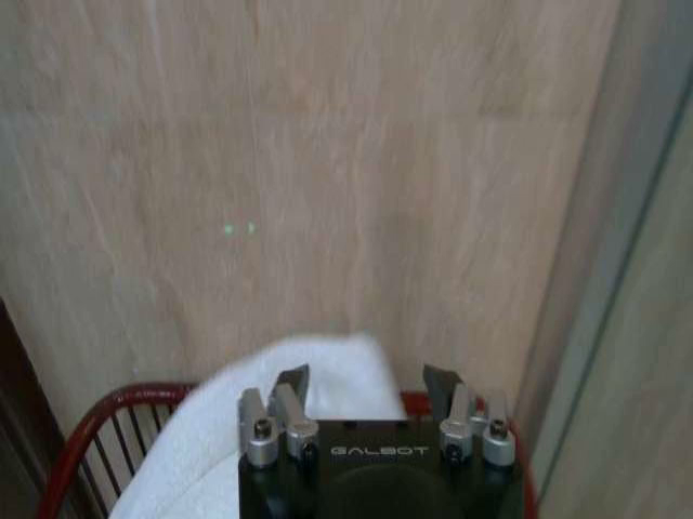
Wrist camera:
<question>From where this photo was taken, how far away is the spot at 458,230? Measure in centimeters. Digits only.</question>
<answer>28.4</answer>
<question>From where this photo was taken, how far away is the spot at 73,380? Measure in centimeters. Digits only.</question>
<answer>34.5</answer>
<question>From where this photo was taken, how far away is the spot at 51,388? Measure in centimeters. Digits only.</question>
<answer>35.1</answer>
<question>From where this photo was taken, how far away is the spot at 567,274? Measure in centimeters. Digits only.</question>
<answer>27.2</answer>
<question>From where this photo was taken, how far away is the spot at 128,323? Measure in centimeters. Digits only.</question>
<answer>31.8</answer>
